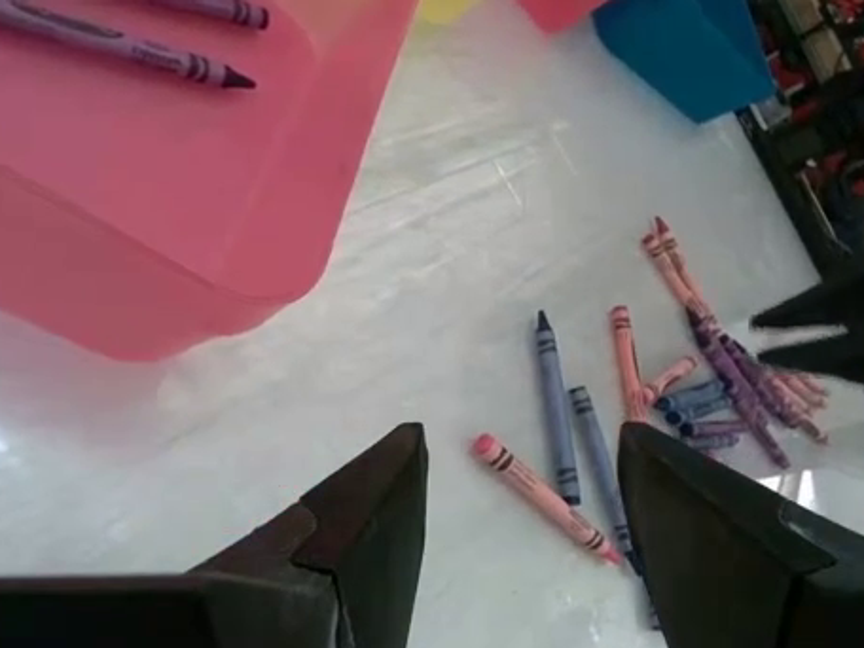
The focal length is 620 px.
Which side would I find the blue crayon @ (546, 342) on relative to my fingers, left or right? Right, as far as I can tell.
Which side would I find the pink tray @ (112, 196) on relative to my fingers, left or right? Left, as far as I can tell.
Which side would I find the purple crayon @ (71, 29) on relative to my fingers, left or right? Left, as far as I can tell.
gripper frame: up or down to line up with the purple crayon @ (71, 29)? Shift up.
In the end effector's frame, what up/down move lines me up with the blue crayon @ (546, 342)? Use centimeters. Move 4.3 centimeters down.
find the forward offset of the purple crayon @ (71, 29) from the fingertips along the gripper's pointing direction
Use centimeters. It's 10.1 centimeters.
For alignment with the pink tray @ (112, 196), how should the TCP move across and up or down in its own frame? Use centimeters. You'd move 11.3 centimeters left and 3.6 centimeters up.
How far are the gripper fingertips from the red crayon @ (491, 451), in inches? 5.3 inches.
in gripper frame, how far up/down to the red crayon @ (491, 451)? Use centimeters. It's 6.6 centimeters down.
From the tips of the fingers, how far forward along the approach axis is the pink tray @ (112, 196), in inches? 3.3 inches forward.
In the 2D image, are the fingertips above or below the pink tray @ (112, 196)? The fingertips appear below the pink tray @ (112, 196) in the 2D image.
